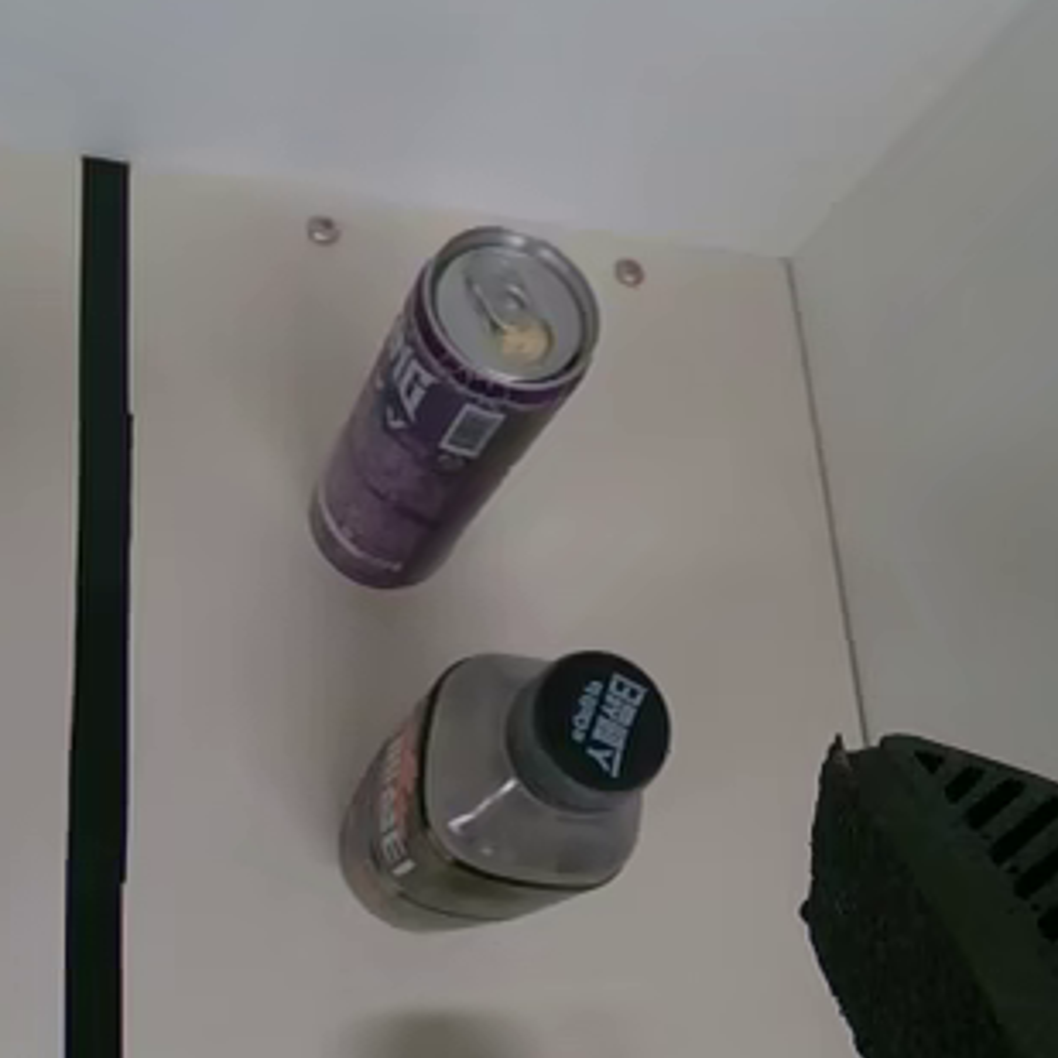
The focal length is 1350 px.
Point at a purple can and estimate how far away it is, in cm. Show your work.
Position in the image: (498, 326)
Opposite edges: (375, 368), (521, 451)
Apparent size = √((521 − 375)² + (451 − 368)²) = 168 px
Physical size ≈ 5.1 cm
Distance from the camera = focal length × physical size ÷ apparent size = 1350 × 5.1 ÷ 168 = 41.0 cm
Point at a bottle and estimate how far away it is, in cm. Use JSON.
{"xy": [498, 806], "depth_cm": 36.1}
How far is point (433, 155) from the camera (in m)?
0.555
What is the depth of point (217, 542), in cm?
50.5
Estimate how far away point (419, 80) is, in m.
0.514
